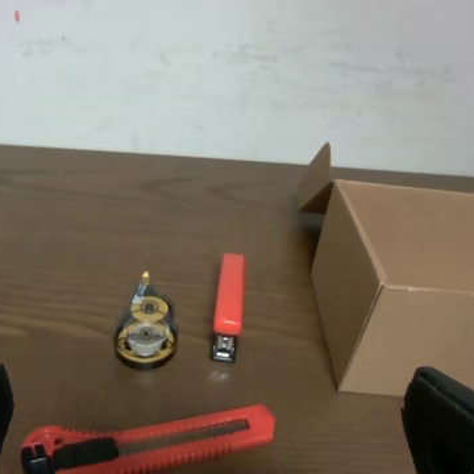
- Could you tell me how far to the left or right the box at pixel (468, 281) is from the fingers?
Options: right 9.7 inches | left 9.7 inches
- right 9.7 inches
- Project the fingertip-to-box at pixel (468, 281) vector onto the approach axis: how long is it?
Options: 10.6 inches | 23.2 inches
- 10.6 inches
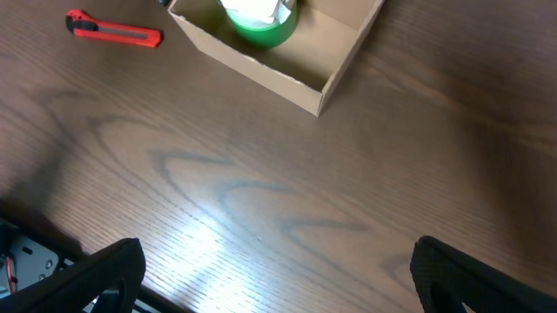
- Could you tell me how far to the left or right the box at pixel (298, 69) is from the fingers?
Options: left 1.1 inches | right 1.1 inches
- right 1.1 inches
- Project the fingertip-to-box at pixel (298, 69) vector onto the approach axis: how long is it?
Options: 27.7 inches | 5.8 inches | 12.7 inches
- 12.7 inches
